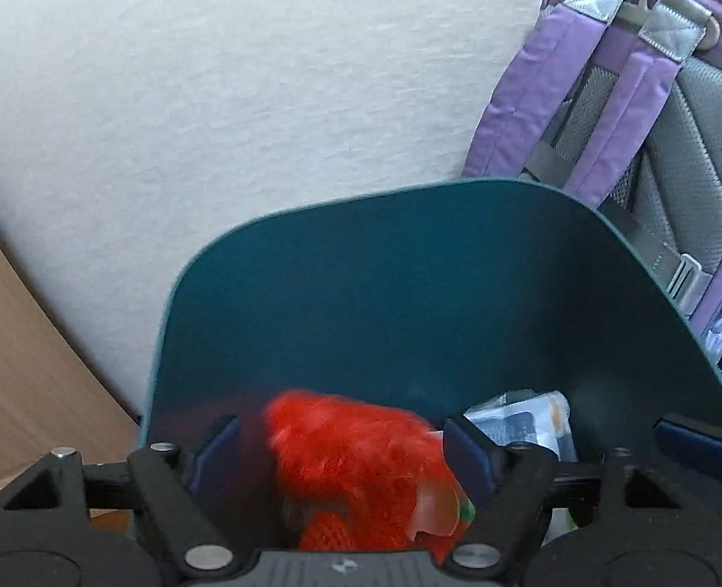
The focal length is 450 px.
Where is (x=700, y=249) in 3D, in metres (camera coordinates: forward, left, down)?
(0.261, -0.242, -0.034)

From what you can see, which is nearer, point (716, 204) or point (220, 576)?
point (220, 576)

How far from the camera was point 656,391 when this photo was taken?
175 millimetres

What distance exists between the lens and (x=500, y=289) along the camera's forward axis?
0.29m

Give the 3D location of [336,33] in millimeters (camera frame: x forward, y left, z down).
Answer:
(411, 22, -263)

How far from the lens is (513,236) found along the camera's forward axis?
10.35 inches

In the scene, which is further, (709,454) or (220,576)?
(709,454)

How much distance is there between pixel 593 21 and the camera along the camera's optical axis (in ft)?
0.94

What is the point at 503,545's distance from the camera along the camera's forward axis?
0.06 metres

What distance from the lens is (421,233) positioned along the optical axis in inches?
10.49

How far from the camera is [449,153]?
0.53m

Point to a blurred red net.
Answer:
(348, 469)

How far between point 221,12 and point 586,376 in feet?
1.43

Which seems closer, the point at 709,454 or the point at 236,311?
the point at 709,454

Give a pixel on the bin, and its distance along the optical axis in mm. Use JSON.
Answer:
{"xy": [409, 298], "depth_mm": 298}

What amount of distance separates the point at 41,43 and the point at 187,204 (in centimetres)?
26.5

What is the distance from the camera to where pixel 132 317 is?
61.0 centimetres

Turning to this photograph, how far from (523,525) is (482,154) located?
0.40 m

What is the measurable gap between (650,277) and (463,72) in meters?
0.37
